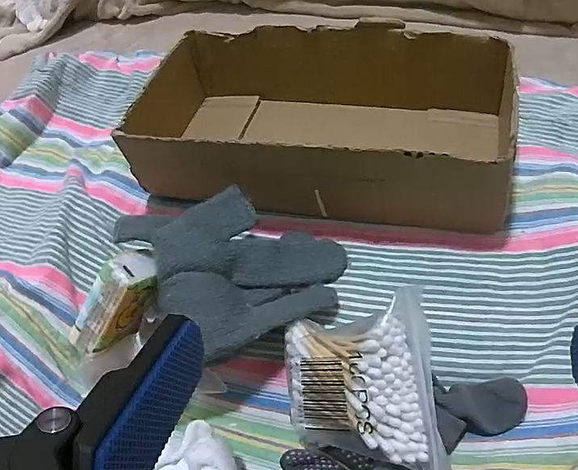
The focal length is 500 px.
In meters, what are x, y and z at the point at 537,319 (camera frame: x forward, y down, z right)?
(0.241, 0.049, 0.131)

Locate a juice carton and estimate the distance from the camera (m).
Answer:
(116, 308), 0.264 m

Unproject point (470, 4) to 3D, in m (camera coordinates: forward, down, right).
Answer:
(0.469, -0.250, 0.191)

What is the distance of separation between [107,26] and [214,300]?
57.4 centimetres

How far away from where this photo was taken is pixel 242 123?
387mm

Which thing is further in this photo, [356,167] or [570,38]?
[570,38]

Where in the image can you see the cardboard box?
(330, 143)

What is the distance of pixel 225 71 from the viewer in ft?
1.29

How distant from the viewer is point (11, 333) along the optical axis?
0.937ft

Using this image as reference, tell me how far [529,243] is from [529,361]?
0.07m

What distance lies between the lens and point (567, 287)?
0.789ft

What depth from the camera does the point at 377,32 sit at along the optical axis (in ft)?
1.06

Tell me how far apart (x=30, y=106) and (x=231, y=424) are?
0.38 m

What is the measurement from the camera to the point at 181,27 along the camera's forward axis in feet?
1.97

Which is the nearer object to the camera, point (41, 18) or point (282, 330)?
point (282, 330)

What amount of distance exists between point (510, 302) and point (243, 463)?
0.18m

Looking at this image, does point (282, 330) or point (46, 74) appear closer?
point (282, 330)

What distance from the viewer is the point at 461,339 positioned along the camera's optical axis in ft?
0.82

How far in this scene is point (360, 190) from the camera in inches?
11.08
